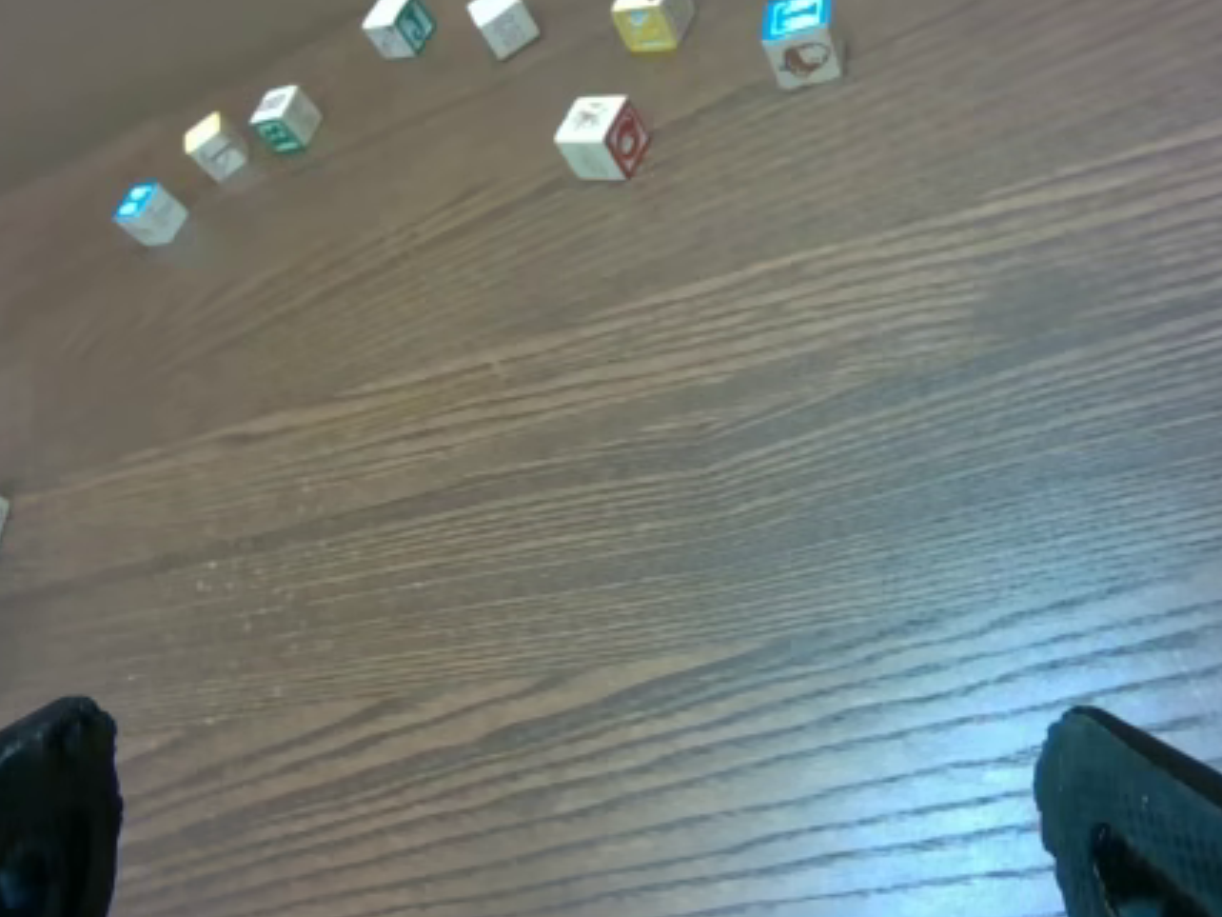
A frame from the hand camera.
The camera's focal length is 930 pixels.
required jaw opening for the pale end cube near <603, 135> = 1.8 inches.
